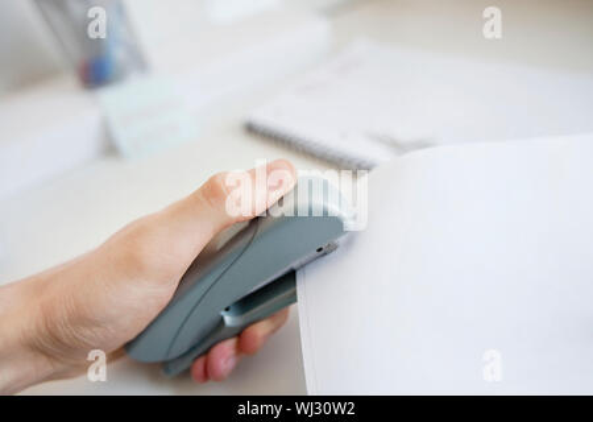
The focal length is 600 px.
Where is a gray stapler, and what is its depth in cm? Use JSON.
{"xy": [244, 276], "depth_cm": 28.0}
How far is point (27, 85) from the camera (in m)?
0.523
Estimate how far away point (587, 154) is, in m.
0.269
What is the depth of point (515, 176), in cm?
27.0
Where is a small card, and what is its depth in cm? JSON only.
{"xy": [146, 115], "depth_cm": 45.8}
